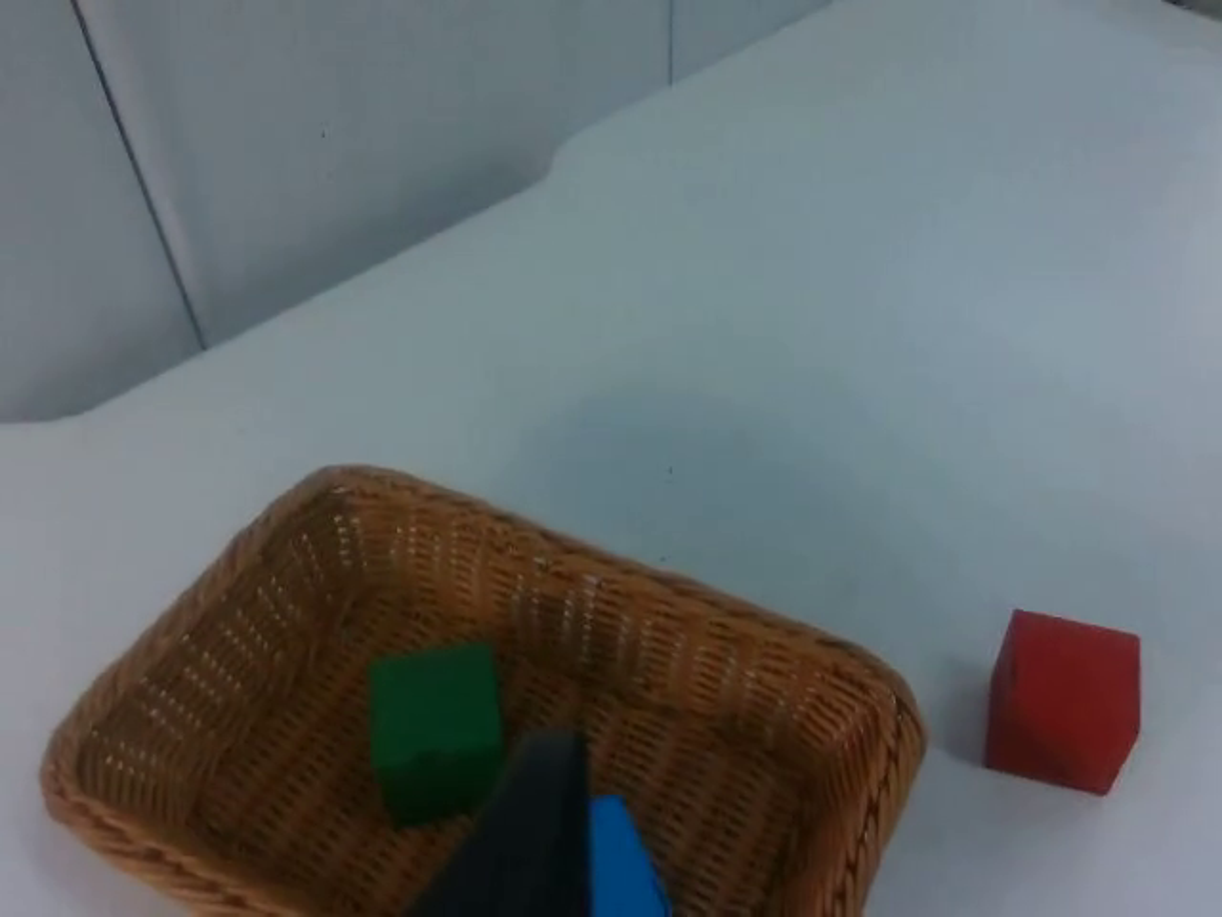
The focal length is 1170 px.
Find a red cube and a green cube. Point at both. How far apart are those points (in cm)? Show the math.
Red cube: pixel (1064, 702), depth: about 45.8 cm
Green cube: pixel (436, 730), depth: about 44.3 cm
Offset across the image: about 24.2 cm
Depth offset = 45.8 - 44.3 = 1.5 cm
Straight-line distance = sqrt(offset across the image^2 + depth offset^2) = sqrt(24.2^2 + 1.5^2) = 24.2 cm
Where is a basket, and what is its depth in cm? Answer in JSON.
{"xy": [174, 660], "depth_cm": 47.8}
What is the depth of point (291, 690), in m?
0.52
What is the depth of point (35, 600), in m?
0.57
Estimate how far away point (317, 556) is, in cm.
53.6
